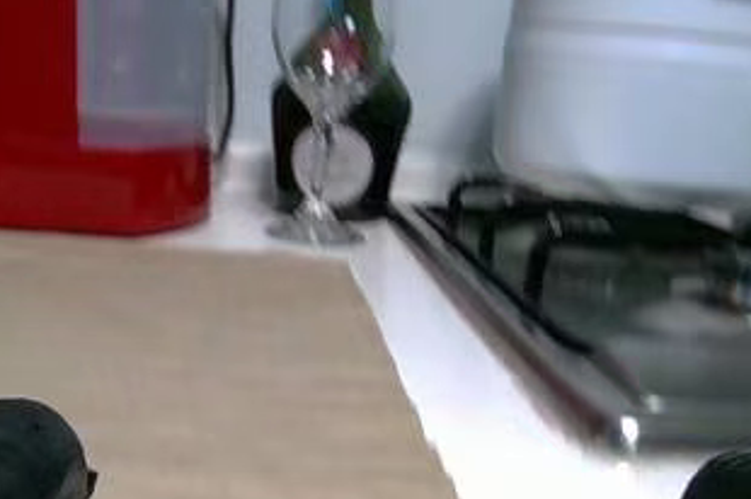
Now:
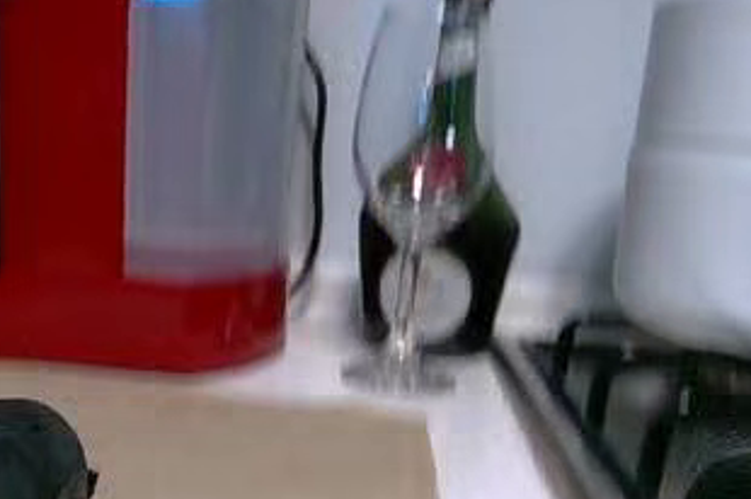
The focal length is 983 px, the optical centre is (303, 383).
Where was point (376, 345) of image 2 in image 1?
[291, 211]
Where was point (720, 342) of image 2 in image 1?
[582, 193]
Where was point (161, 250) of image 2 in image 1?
[112, 122]
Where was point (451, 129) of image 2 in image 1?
[349, 18]
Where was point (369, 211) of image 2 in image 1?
[288, 88]
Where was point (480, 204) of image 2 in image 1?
[381, 82]
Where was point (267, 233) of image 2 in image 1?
[197, 112]
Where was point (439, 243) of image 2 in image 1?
[343, 118]
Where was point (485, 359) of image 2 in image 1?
[385, 222]
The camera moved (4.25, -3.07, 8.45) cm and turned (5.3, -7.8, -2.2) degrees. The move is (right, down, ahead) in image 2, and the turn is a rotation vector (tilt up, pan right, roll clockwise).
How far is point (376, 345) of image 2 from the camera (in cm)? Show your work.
In image 1: (291, 211)
Lens distortion: small
Without the rotation = (291, 211) rotated by (-5.3, 7.8, 2.2) degrees = (430, 305)
Disparity in x = 430 − 376 = 54 px
Pixels from centre = 430 − 303 = 127 px
Depth = (focal length × move right − pixels from centre × move ahead) ÷ disparity = (983 × 4.25 − 127 × 8.45) ÷ 54 = (4177.75 − 1073.15) ÷ 54 = 3104.6 ÷ 54 = 57.5 cm
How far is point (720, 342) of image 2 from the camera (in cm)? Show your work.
In image 1: (582, 193)
Lens distortion: small
Without the rotation = (582, 193) rotated by (-5.3, 7.8, 2.2) degrees = (734, 293)
Disparity in y = 293 − 342 = -49 px
Pixels from centre = 293 − 383 = -90 px
Depth = (focal length × move down − pixels from centre × move ahead) ÷ disparity = (983 × (-3.07) − (-90) × 8.45) ÷ (-49) = (-3017.81 − (-760.5)) ÷ (-49) = -2257.31 ÷ (-49) = 46.1 cm
